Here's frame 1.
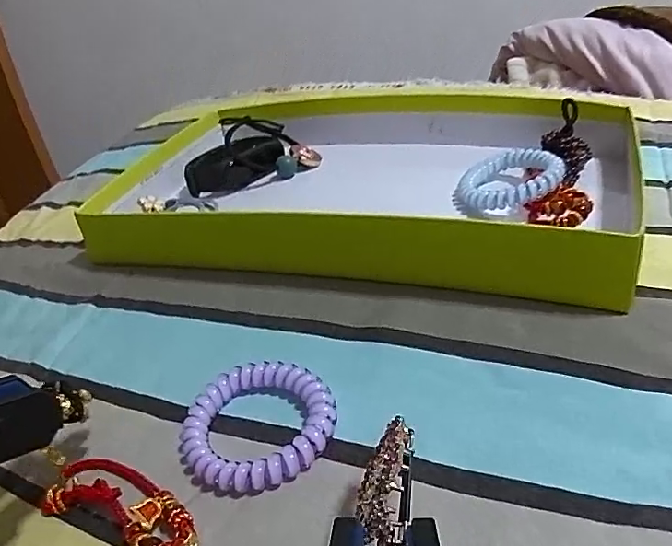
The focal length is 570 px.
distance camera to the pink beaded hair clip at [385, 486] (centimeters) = 13
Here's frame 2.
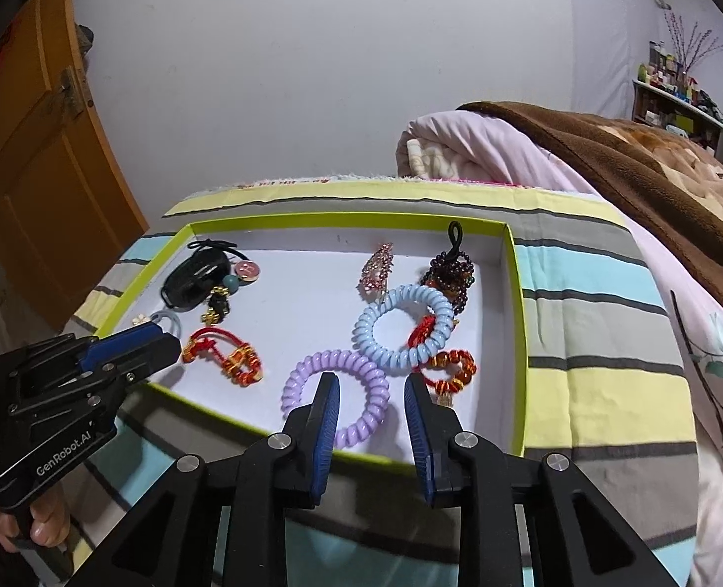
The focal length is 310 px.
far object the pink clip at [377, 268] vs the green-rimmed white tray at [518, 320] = pink clip
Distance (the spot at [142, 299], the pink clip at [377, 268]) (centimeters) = 20
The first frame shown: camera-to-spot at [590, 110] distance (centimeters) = 29
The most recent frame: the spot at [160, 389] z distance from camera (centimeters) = 13
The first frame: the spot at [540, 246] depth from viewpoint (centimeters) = 19
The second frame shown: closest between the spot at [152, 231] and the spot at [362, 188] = spot at [362, 188]
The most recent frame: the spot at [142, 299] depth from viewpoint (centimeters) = 21
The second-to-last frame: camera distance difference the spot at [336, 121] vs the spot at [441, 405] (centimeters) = 19
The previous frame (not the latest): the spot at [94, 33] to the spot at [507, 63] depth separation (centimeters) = 51
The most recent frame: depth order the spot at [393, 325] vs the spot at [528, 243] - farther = spot at [528, 243]
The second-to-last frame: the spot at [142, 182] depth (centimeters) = 34
